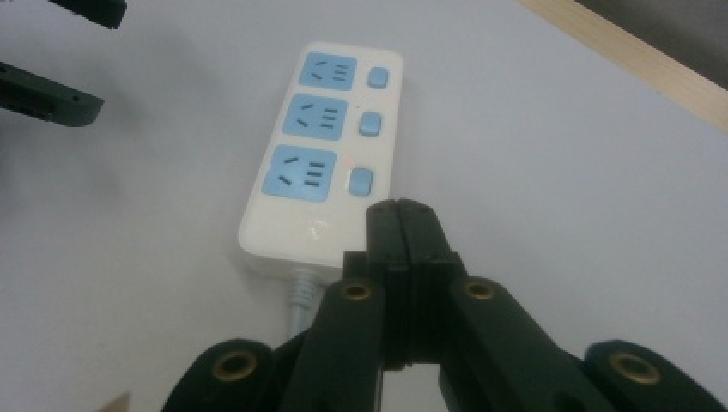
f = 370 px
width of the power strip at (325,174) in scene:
3 inches.
